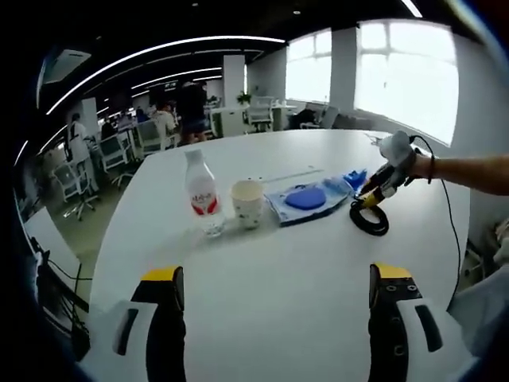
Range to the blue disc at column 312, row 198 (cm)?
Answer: ~41.0 cm
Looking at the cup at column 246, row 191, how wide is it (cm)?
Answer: ~5.4 cm
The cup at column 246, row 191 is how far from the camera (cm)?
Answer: ~34.0 cm
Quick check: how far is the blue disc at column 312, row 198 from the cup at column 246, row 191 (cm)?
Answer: ~16.7 cm
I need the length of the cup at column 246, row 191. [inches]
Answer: ~3.9 in
